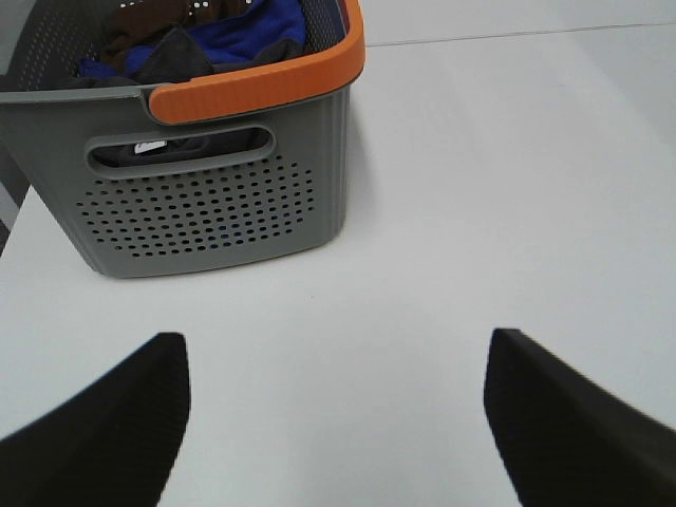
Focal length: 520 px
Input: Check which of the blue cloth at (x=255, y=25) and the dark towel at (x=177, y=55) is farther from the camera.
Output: The blue cloth.
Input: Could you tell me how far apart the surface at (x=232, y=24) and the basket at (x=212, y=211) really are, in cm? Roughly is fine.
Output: 29 cm.
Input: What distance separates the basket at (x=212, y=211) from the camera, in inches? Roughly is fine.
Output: 16 in.
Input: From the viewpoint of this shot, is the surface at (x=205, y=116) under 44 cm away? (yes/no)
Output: Yes.
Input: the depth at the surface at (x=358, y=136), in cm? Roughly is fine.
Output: 58 cm.
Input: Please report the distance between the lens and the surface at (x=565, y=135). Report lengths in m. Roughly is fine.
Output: 0.57 m.
